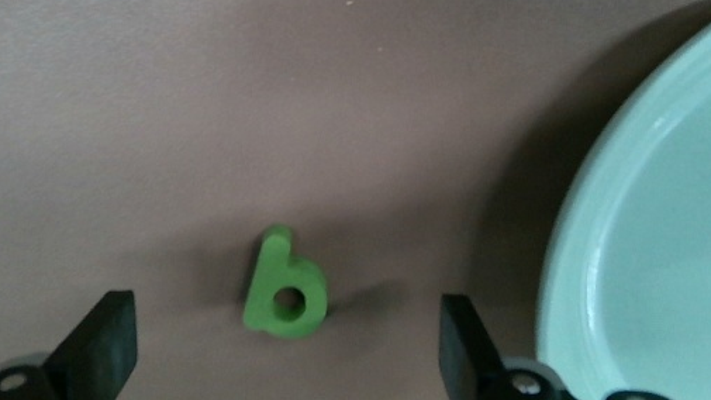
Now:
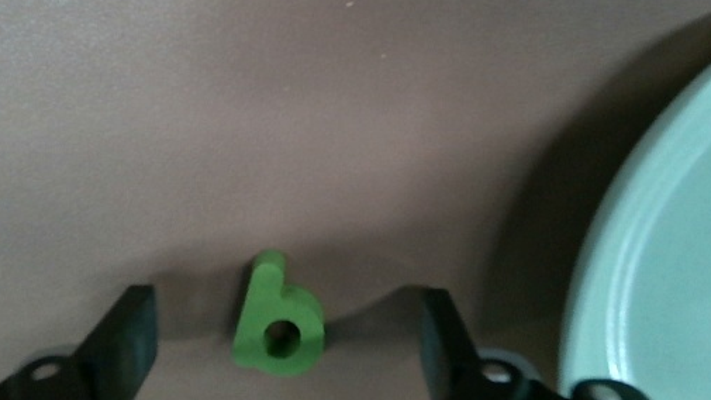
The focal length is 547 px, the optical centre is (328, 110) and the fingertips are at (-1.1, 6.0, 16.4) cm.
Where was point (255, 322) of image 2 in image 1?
[265, 289]
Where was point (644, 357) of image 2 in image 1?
[616, 321]
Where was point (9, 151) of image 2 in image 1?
[43, 135]
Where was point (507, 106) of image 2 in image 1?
[490, 95]
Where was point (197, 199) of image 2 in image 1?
[212, 178]
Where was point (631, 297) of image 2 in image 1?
[603, 267]
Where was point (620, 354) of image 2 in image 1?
[593, 319]
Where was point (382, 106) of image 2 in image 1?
[378, 94]
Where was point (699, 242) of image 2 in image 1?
[665, 217]
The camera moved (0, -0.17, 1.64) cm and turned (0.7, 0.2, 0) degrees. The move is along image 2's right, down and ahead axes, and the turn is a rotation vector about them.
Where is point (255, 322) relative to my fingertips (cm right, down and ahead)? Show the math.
Match in image 1: (265, 289)
Lens distortion: small, but there's too little parallax to triangulate reliably
Depth by eye ≈ 14.8 cm
Right of the camera = (x - centre x) × depth / focal length = (255 - 328) × 14.8 / 547 = -2.0 cm
Down from the camera = (y - centre y) × depth / focal length = (322 - 110) × 14.8 / 547 = 5.7 cm
Offset = (right, down, depth) - fingertips = (-2.0, 5.7, 14.8) - (-1.1, 6.0, 16.4) = (-0.9, -0.3, -1.6) cm
Would closing now pinch that exact spot? yes
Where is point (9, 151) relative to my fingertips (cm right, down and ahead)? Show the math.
Match in image 1: (43, 135)
Lens distortion: small
With the camera's turn undone = (43, 135) rotated by (-0.7, -0.2, 0) degrees = (40, 142)
Disparity in x = 40 - 9 = 31 px
Pixels from centre = 40 - 328 = -288 px
Depth = (focal length × move right - pixels from centre × move ahead) / disparity = (547 × 0 - (-288) × 1.64) / 31 = (0 - (-472.32)) / 31 = 472.32 / 31 = 15.2 cm
Right of the camera = (x - centre x) × depth / focal length = (9 - 328) × 15.2 / 547 = -8.9 cm
Down from the camera = (y - centre y) × depth / focal length = (151 - 110) × 15.2 / 547 = 1.1 cm
Offset = (right, down, depth) - fingertips = (-8.9, 1.1, 15.2) - (-1.1, 6.0, 16.4) = (-7.8, -4.9, -1.2) cm
Would closing now pinch that exact spot? no
